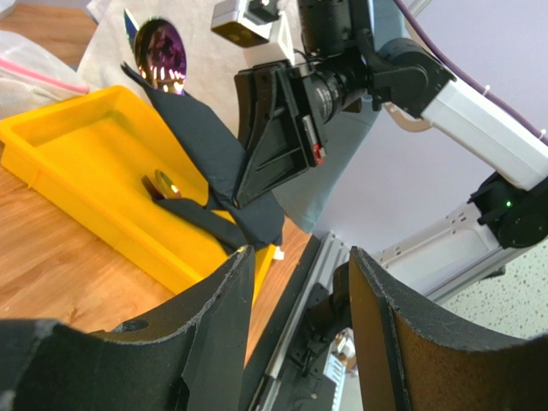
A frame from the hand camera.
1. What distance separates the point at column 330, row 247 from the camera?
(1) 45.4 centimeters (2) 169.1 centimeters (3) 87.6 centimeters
(3)
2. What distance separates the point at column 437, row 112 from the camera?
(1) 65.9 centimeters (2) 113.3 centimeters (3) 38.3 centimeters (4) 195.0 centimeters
(3)
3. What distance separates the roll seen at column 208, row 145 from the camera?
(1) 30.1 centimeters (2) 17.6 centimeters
(1)
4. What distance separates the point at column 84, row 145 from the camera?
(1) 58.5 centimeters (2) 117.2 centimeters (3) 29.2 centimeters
(1)
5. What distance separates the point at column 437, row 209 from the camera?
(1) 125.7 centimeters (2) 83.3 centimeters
(2)
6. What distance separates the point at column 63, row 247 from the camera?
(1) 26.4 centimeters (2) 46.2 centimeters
(2)
